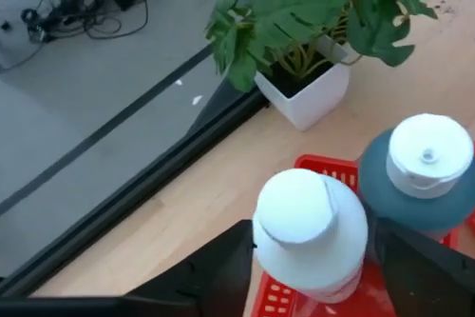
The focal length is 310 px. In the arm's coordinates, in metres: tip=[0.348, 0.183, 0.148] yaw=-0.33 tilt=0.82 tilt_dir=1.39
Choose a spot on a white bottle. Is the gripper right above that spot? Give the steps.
White bottle: pixel (309, 218)
Spot straight below the gripper: (311, 228)
Error right in the picture ~ 0.000 m
Error up in the picture ~ 0.001 m
Picture right, in the arm's axes = (cos(yaw), sin(yaw)) = (cos(-0.33), sin(-0.33)) = (0.946, -0.324)
Picture up, in the arm's axes = (-sin(yaw), cos(yaw)) = (0.324, 0.946)
Move = error right * picture right + error up * picture up = 0.000 * (0.946, -0.324) + 0.001 * (0.324, 0.946) = (0.000, 0.001) m
Target = tip + move = (0.348, 0.183) + (0.000, 0.001) = (0.348, 0.184) m
Length of the move = sqrt(0.000**2 + 0.001**2) = 0.001 m
Lined up (within 0.02 m)? 0.001 < 0.02, so yes
